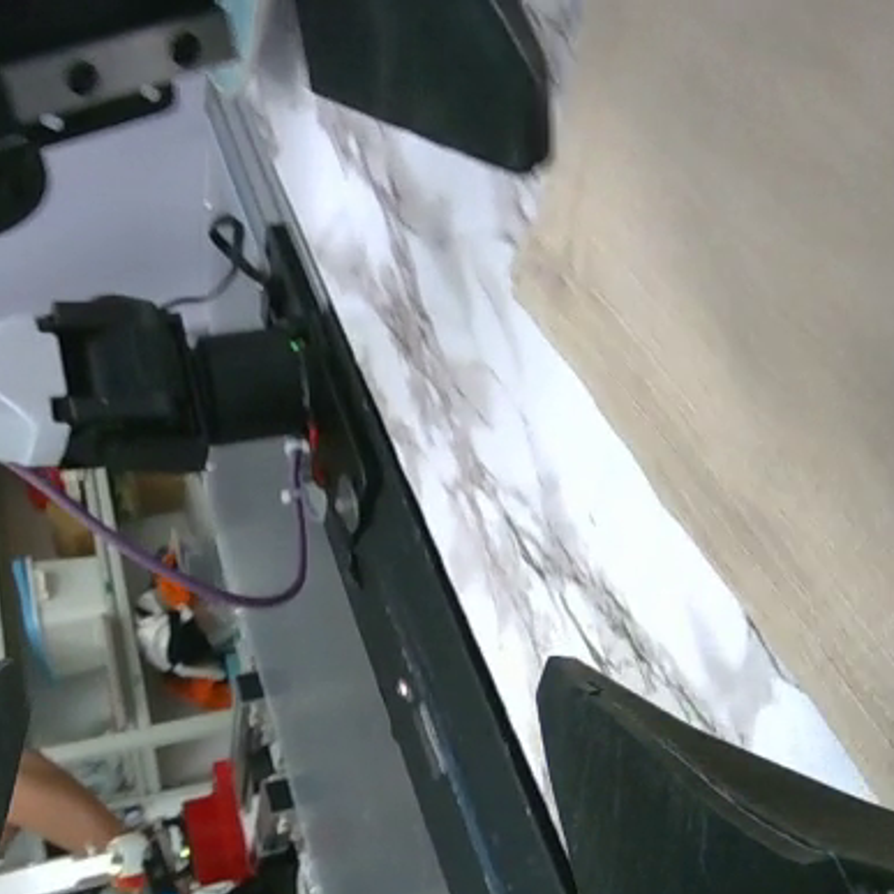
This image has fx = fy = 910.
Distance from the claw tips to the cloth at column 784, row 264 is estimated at 12.6 centimetres.
